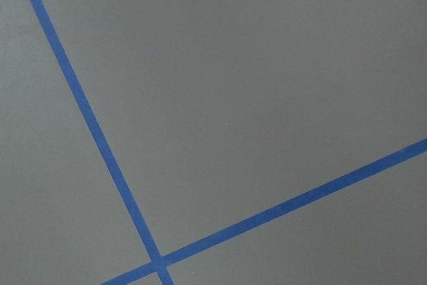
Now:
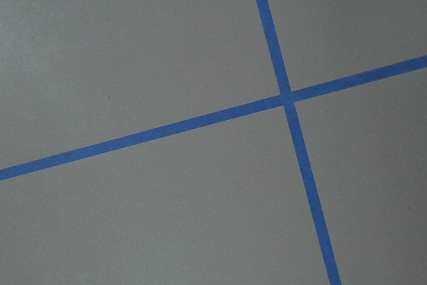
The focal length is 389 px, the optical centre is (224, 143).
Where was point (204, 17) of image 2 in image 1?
[65, 197]
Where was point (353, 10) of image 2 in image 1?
[205, 169]
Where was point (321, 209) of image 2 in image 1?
out of view
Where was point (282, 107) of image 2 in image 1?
[155, 274]
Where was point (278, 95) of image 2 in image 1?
[149, 263]
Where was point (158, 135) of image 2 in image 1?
out of view
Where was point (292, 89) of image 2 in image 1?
[162, 254]
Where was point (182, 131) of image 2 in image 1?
out of view
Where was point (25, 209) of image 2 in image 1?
out of view
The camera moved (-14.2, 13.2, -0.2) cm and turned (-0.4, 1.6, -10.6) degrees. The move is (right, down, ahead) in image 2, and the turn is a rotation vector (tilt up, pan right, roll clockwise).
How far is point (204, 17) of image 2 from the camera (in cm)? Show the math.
In image 1: (65, 197)
Lens distortion: small
With the camera's turn undone = (65, 197) rotated by (0.4, -1.6, 10.6) degrees = (45, 163)
Parallax in x = 45 - 204 = -159 px
Pixels from centre = 45 - 224 = -179 px
Depth = (focal length * move right - pixels from centre * move ahead) / parallax = (389 * (-14.2) - (-179) * (-0.2)) / (-159) = (-5523.8 - 35.8) / (-159) = -5559.6 / (-159) = 35.0 cm
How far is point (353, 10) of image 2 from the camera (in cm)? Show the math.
In image 1: (205, 169)
Lens distortion: small
With the camera's turn undone = (205, 169) rotated by (0.4, -1.6, 10.6) degrees = (190, 161)
Parallax in x = 190 - 353 = -163 px
Pixels from centre = 190 - 224 = -34 px
Depth = (focal length * move right - pixels from centre * move ahead) / parallax = (389 * (-14.2) - (-34) * (-0.2)) / (-163) = (-5523.8 - 6.8) / (-163) = -5530.6 / (-163) = 33.9 cm
